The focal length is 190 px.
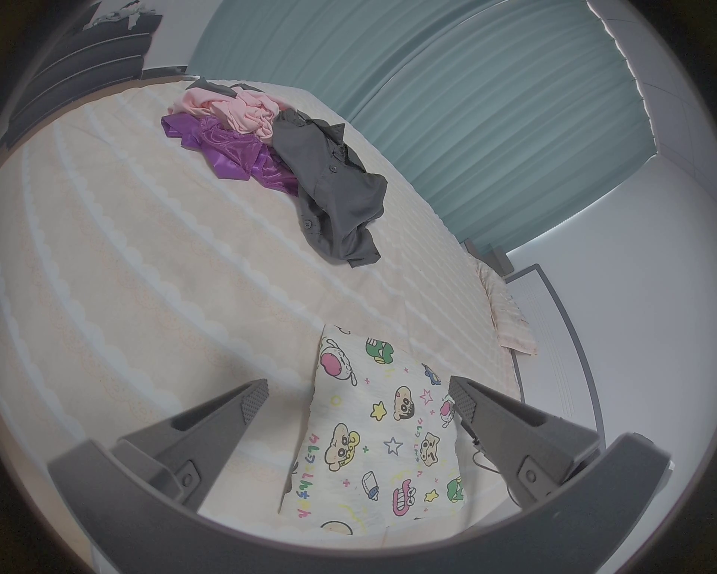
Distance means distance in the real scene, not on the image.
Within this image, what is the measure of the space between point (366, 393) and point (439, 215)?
157.1 cm

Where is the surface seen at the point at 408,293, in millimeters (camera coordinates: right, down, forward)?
(113, 14, 419)

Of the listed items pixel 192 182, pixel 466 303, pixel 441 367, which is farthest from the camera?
pixel 466 303

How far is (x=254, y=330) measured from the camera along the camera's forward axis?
180mm

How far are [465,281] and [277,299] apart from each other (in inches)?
35.07

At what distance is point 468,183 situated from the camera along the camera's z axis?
3.968ft

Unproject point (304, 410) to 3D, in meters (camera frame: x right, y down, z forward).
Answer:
(-0.054, 0.127, 0.175)

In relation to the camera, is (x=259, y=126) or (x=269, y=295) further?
(x=259, y=126)

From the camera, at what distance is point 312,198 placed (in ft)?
0.856

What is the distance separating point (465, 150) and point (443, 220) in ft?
1.884

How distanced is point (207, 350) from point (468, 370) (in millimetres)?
582

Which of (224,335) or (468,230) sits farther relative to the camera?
(468,230)

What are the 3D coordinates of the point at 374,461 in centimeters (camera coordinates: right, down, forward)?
(1.9, 18.5, 16.2)

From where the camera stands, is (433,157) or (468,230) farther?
(468,230)

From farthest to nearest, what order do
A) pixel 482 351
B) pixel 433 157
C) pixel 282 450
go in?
1. pixel 433 157
2. pixel 482 351
3. pixel 282 450

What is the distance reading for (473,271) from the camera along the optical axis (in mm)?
1145

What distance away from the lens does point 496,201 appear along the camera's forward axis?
1241 millimetres

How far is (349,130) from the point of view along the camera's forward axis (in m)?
0.815

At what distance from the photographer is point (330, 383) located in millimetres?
182

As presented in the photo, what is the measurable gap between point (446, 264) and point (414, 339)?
0.511 metres

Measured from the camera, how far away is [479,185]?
119.9 centimetres

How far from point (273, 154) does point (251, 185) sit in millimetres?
72

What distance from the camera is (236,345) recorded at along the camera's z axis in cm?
16.2
